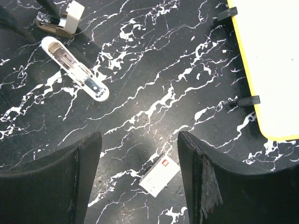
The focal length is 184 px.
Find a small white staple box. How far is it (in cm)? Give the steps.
Location: (159, 175)
Edge pixels: (146, 190), (172, 160)
Span in pixels = sqrt((172 - 146)**2 + (190 - 160)**2) = 40 px
Physical span ~ 5.7 cm
Depth = focal length * physical span / span in pixels = 184 * 5.7 / 40 = 26.2 cm
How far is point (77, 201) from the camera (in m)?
0.095
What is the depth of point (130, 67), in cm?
30.2
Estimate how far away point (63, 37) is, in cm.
30.2
